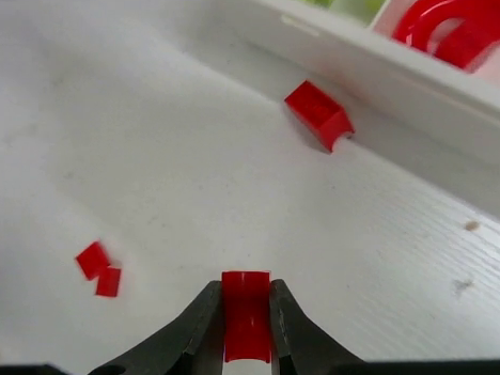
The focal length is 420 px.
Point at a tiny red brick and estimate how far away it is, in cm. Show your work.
Position in the image: (109, 277)
Edge pixels: (106, 295), (111, 267)
Apparent size = √((111 − 106)² + (295 − 267)²) = 28 px
Physical size ≈ 1.5 cm
Distance = focal length × physical size / apparent size = 420 × 1.5 / 28 = 22.5 cm
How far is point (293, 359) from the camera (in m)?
0.08
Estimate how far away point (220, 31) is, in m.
0.24
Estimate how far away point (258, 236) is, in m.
0.21
